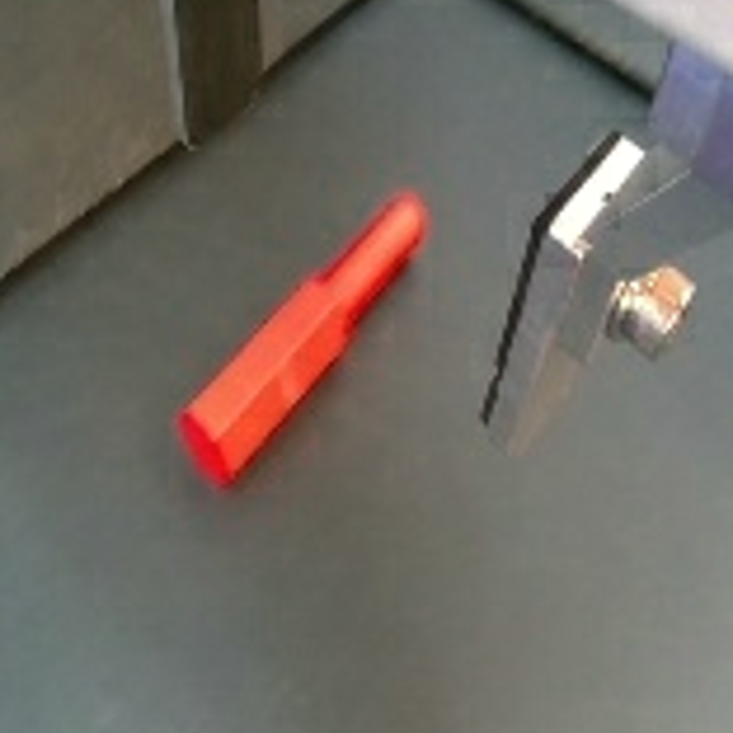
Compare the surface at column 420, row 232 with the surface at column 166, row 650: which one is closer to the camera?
surface at column 166, row 650
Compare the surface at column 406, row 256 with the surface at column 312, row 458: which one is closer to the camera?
surface at column 312, row 458
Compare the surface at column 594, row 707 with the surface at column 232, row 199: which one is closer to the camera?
surface at column 594, row 707
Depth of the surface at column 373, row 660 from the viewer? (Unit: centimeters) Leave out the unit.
19.9
